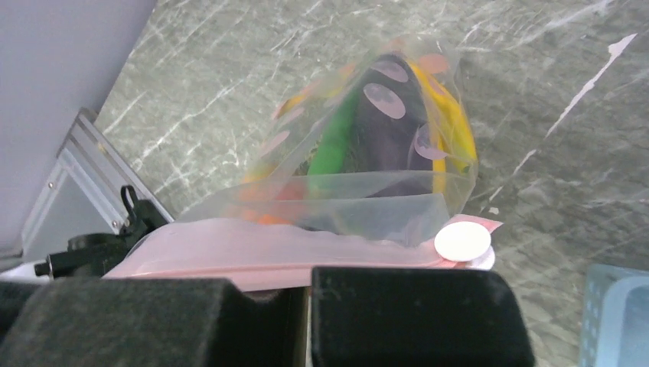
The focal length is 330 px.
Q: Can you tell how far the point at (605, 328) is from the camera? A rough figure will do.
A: around 20 cm
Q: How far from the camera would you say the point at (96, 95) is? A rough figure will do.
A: around 52 cm
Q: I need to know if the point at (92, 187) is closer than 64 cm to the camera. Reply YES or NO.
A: YES
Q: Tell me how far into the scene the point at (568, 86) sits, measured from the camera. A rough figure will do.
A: around 28 cm
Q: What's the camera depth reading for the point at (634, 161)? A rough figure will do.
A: around 26 cm
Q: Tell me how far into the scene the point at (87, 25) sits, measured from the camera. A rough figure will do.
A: around 44 cm
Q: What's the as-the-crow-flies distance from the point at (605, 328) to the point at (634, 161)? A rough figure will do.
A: around 14 cm
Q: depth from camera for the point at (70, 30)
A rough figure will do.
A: around 43 cm
